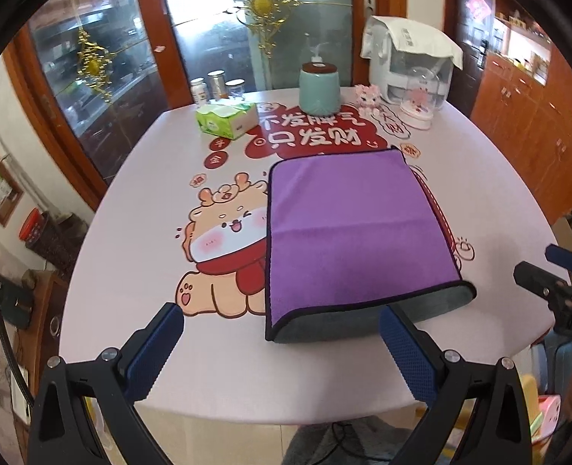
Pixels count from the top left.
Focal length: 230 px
Operator: Need depth of the surface at [241, 180] from the camera. Answer in cm. No need to be exact. Format: JSON
Robot: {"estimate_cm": 43}
Operator: Need depth of the surface at [236, 265] from the camera. Answer in cm. No need to be exact. Format: JSON
Robot: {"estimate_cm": 33}
Operator: Need depth of the surface at [432, 134] from the camera. Answer in cm. No need to be exact. Format: JSON
Robot: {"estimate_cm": 51}
Operator: Need depth of the surface at [171, 72] from the camera. Answer in cm. No need to be exact. Format: JSON
Robot: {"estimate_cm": 61}
